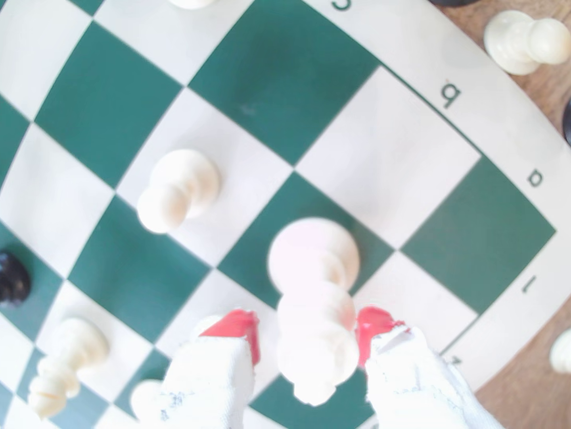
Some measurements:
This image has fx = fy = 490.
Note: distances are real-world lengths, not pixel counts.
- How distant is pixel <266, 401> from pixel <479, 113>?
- Somewhere around 11.1 cm.
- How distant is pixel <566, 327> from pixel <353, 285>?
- Somewhere around 7.8 cm.
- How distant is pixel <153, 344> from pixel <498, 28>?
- Somewhere around 13.8 cm.
